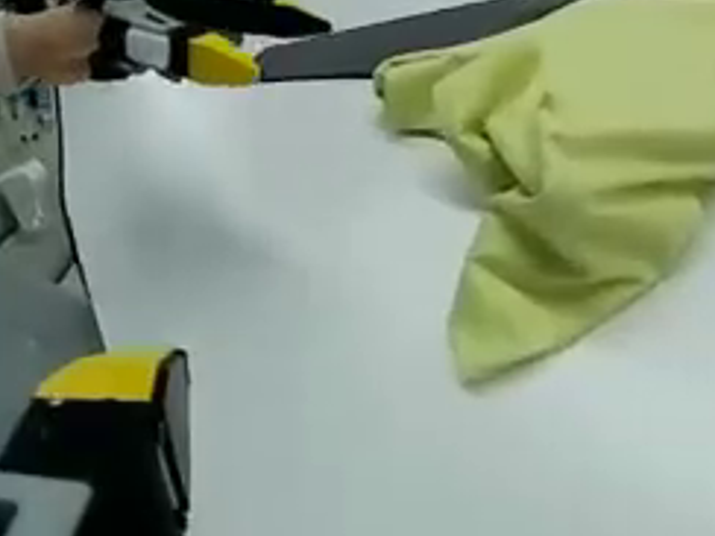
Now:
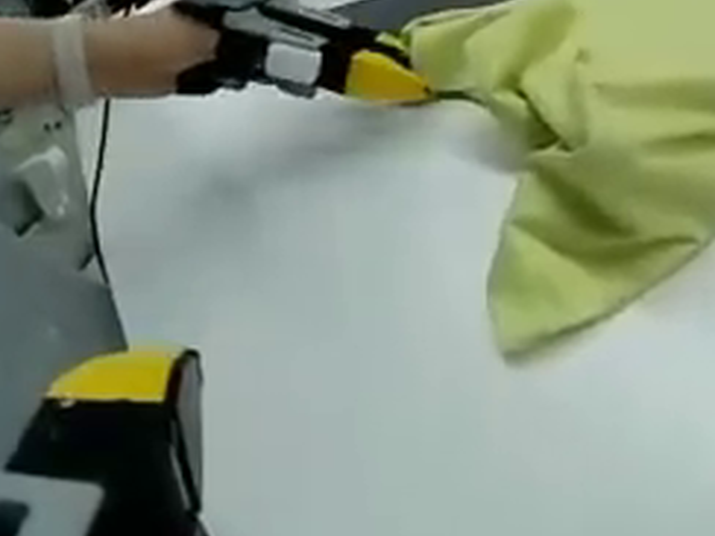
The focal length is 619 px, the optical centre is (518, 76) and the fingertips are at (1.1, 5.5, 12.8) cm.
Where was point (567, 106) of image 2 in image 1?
[527, 152]
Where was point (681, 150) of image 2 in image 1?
[631, 198]
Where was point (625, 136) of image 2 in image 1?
[579, 184]
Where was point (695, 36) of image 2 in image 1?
[656, 83]
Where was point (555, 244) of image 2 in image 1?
[512, 281]
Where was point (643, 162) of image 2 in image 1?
[594, 210]
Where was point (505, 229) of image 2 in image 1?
[467, 266]
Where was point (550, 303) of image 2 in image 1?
[505, 337]
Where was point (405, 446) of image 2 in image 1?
[372, 465]
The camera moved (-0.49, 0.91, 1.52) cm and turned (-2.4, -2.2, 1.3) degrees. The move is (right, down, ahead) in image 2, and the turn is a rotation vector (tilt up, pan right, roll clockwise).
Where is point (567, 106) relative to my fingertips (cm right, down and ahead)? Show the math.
Same point in image 1: (527, 152)
Lens distortion: small
Without the rotation = (527, 152) rotated by (2.4, 2.2, -1.3) degrees = (552, 125)
Shift in y = 125 − 106 = 19 px
Pixels from centre = 125 − 76 = 49 px
Depth = (focal length × move down − pixels from centre × move ahead) ÷ shift = (619 × 0.91 − 49 × 1.52) ÷ 19 = (563.29 − 74.48) ÷ 19 = 488.81 ÷ 19 = 25.7 cm
Right of the camera = (x − centre x) × depth ÷ focal length = (567 − 518) × 25.7 ÷ 619 = 2.0 cm
Down from the camera = (y − centre y) × depth ÷ focal length = (106 − 76) × 25.7 ÷ 619 = 1.2 cm
From the fingertips = (right, down, depth) − fingertips = (2.0, 1.2, 25.7) − (1.1, 5.5, 12.8) = (0.9, -4.3, 12.9) cm
Between the fingers? no
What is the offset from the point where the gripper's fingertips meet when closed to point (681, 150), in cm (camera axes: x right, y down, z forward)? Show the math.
Same point in image 1: (631, 198)
Lens distortion: small
Without the rotation = (631, 198) rotated by (2.4, 2.2, -1.3) degrees = (657, 169)
Shift in x = 657 − 681 = -24 px
Pixels from centre = 657 − 518 = 139 px
Depth = (focal length × move right − pixels from centre × move ahead) ÷ shift = (619 × (-0.49) − 139 × 1.52) ÷ (-24) = (-303.31 − 211.28) ÷ (-24) = -514.59 ÷ (-24) = 21.4 cm
Right of the camera ≈ 5.8 cm
Down from the camera ≈ 2.7 cm
From the fingertips = (right, down, depth) − fingertips = (5.8, 2.7, 21.4) − (1.1, 5.5, 12.8) = (4.7, -2.8, 8.6) cm
Between the fingers? no
